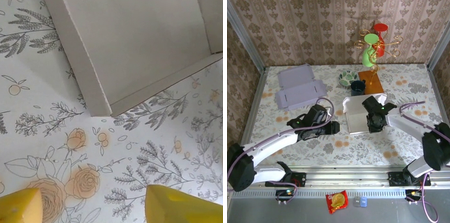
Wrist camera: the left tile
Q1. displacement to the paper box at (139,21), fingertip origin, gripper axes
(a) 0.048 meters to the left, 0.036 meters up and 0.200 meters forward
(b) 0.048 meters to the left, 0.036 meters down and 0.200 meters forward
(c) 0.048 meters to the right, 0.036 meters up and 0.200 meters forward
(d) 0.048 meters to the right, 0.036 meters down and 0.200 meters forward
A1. c

